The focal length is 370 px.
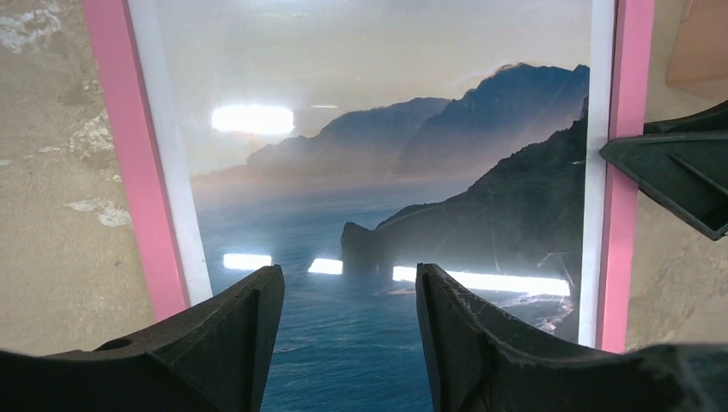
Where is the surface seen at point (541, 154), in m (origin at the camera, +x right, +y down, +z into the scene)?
(0.125, -0.040, 0.267)

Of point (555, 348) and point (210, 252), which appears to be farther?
point (210, 252)

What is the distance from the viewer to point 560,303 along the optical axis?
0.946ft

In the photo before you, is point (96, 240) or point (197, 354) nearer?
point (197, 354)

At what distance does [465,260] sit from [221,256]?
17.6 centimetres

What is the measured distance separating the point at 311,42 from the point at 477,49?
0.113 m

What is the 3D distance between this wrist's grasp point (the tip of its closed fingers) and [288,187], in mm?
123

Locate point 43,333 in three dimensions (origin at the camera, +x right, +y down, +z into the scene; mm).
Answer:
(-204, 78, 229)

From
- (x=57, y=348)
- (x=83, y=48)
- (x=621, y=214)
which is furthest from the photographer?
(x=621, y=214)

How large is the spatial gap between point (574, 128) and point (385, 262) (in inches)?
6.60

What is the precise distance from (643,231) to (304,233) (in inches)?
15.43

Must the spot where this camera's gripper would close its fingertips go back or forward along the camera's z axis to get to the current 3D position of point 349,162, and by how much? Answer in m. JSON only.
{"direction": "forward", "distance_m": 0.108}

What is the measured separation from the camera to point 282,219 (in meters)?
0.257

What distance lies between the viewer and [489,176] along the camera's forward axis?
0.268 meters

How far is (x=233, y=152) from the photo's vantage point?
0.242m

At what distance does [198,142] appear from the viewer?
0.236 meters

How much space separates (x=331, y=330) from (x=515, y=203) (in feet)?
0.548

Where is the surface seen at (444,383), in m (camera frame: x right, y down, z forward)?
(0.023, 0.053, 0.111)

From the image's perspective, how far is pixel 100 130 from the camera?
220 millimetres

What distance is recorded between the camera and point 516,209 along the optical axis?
273 millimetres

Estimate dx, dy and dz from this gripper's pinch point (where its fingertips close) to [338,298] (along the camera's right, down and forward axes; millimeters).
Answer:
(-15, 41, 126)

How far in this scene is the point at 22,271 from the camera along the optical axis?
0.719 feet

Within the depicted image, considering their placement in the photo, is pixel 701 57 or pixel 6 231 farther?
pixel 701 57

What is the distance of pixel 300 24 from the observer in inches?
9.27

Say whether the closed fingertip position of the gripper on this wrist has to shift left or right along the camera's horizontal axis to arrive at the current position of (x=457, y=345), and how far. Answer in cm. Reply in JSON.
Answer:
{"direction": "right", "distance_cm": 3.0}

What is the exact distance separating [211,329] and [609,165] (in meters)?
0.288

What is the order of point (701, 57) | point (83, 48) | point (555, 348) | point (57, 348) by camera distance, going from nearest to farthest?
point (555, 348)
point (83, 48)
point (57, 348)
point (701, 57)
